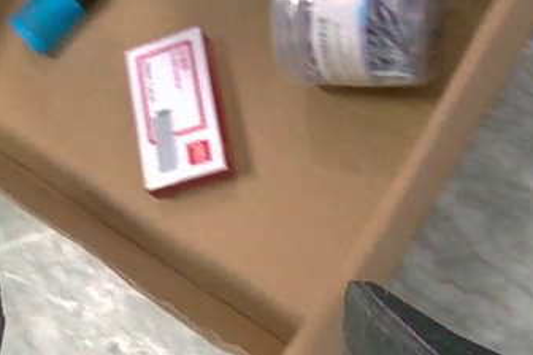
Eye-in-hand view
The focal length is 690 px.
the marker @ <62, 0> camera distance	0.337 metres
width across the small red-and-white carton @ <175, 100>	0.038 metres
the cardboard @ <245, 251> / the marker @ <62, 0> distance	0.155 metres
